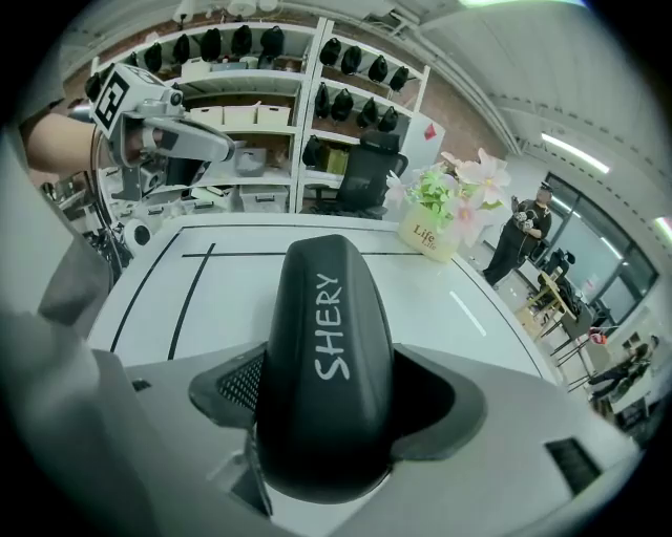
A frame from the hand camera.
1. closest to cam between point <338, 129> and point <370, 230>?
point <370, 230>
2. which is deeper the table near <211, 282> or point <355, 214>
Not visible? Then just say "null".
point <355, 214>
